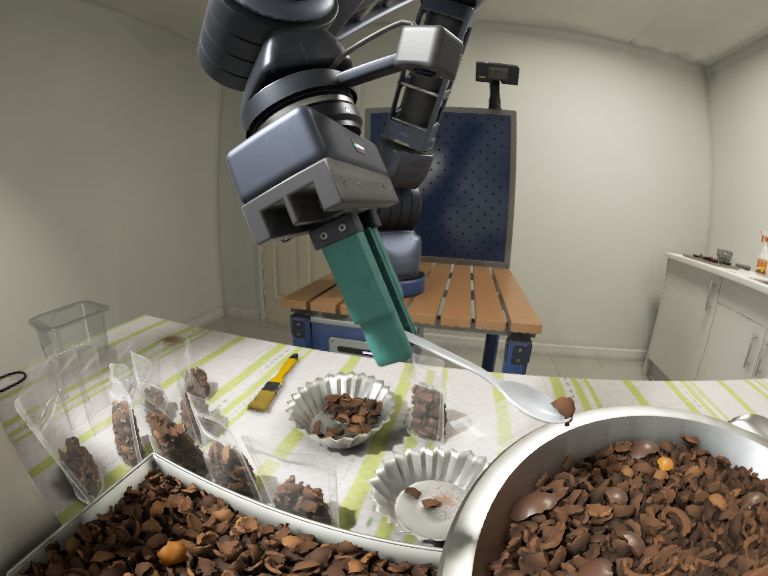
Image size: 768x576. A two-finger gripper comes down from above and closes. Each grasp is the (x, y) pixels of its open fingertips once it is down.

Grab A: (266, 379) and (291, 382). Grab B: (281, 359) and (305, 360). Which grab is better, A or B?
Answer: A

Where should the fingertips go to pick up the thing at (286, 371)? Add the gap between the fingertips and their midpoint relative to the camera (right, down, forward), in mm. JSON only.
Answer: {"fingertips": [[264, 380], [291, 383]], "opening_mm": 48, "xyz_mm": [-177, 157, 532]}

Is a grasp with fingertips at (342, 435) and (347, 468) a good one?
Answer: Yes

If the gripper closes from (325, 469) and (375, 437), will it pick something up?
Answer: No

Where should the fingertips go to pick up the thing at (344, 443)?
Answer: [[335, 436], [354, 466]]

